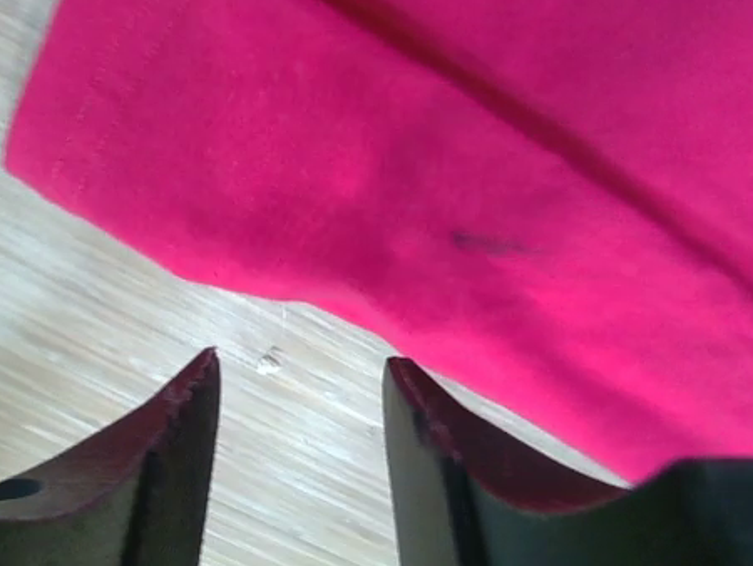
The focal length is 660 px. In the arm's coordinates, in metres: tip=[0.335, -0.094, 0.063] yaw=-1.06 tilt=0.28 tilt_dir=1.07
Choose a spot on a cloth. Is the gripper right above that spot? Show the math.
Cloth: pixel (529, 129)
Spot straight below the gripper: (332, 253)
Gap right in the image ≈ 0.046 m
Gap up in the image ≈ 0.042 m
Image right, in the arm's axes = (cos(yaw), sin(yaw)) = (cos(-1.06), sin(-1.06)) = (0.489, -0.872)
Image up, in the arm's axes = (-sin(yaw), cos(yaw)) = (0.872, 0.489)
Move = gap right × image right + gap up × image up = 0.046 × (0.489, -0.872) + 0.042 × (0.872, 0.489) = (0.059, -0.020) m
Goal = tip + move = (0.335, -0.094) + (0.059, -0.020) = (0.394, -0.114) m
Length of the move = √(0.059² + (-0.020)²) = 0.062 m
Lined up (within 0.02 m)? 0.062 ≥ 0.02, so no
